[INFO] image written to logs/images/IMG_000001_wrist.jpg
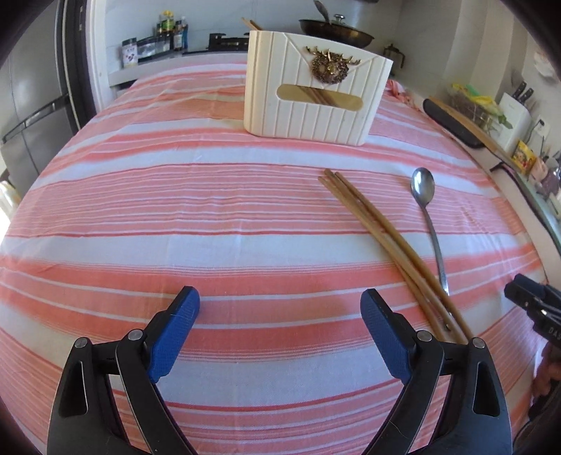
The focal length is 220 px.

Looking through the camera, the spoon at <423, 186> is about 7.5 inches away.
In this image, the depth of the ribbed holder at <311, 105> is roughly 7.9 inches.
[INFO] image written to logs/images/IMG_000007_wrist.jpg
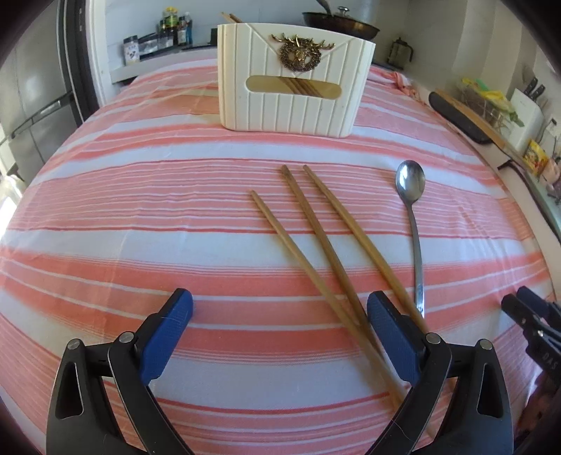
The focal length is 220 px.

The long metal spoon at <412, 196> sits 6.8 inches from the camera.
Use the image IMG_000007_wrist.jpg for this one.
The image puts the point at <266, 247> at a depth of 5.3 inches.
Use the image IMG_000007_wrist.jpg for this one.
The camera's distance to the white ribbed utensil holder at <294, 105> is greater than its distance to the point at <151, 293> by 3.4 inches.
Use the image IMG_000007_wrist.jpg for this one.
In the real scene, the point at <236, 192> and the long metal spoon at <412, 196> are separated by 6.2 inches, point to point.
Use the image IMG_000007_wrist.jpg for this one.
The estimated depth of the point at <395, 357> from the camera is 2.8 inches.
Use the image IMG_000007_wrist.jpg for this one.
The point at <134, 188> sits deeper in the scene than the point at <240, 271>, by 1.3 inches.
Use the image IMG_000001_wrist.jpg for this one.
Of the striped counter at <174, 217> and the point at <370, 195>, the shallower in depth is the striped counter at <174, 217>.
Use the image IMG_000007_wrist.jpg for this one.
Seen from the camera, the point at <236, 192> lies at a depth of 6.3 inches.
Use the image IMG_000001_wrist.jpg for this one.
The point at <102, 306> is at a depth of 3.7 inches.
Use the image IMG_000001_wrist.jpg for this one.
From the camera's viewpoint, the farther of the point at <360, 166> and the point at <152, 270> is the point at <360, 166>.
